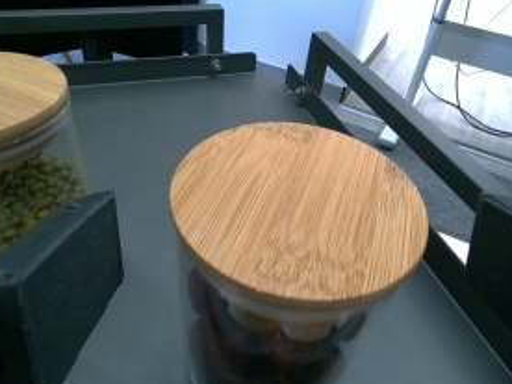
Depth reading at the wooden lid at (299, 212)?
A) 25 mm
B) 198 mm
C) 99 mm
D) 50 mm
C

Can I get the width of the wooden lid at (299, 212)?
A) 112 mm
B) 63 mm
B

